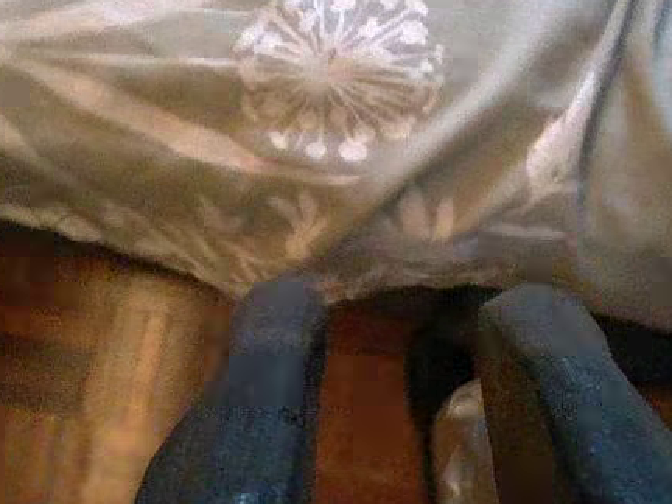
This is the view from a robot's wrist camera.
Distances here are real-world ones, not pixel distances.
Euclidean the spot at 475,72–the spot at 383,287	11.1 cm
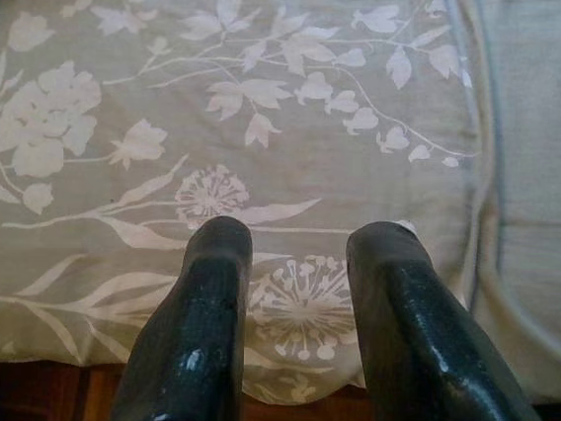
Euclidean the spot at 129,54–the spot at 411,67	24.8 cm
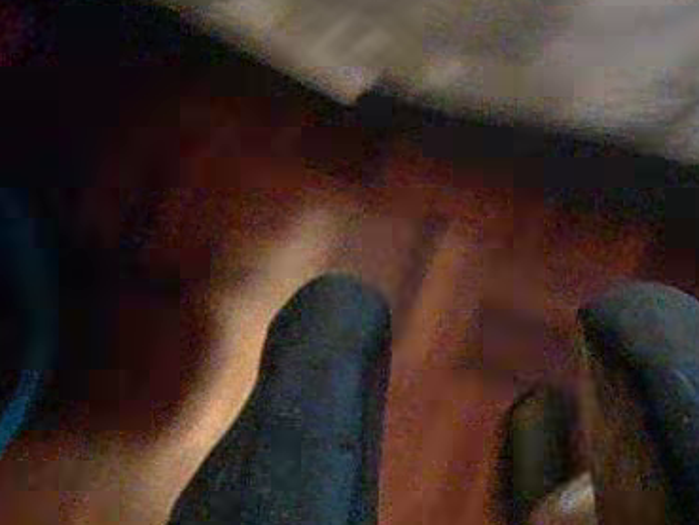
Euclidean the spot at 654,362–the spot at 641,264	60.0 cm
